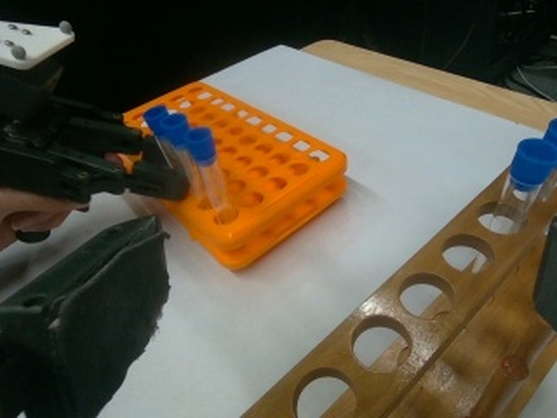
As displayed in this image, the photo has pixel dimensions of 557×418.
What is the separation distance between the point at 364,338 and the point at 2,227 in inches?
10.65

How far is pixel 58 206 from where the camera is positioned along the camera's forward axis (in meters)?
0.272

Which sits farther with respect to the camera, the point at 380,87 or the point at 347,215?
the point at 380,87

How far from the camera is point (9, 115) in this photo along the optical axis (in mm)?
254

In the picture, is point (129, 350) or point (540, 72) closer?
point (129, 350)

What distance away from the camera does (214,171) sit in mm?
236

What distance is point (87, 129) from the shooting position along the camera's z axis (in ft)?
0.944

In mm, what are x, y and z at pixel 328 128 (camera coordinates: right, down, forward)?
(56, -90, 418)

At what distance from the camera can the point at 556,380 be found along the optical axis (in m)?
0.193

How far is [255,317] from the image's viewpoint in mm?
261

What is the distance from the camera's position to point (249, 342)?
0.814ft

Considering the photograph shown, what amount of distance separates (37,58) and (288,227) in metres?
0.192

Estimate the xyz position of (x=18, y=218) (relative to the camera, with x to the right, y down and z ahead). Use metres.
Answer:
(-0.188, 0.007, 0.290)

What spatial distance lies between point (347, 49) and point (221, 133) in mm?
370

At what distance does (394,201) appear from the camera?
317 mm

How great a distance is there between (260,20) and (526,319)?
133.5 cm

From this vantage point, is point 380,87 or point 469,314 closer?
point 469,314

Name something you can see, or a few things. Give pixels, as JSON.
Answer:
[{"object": "wooden rack", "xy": [430, 295]}]
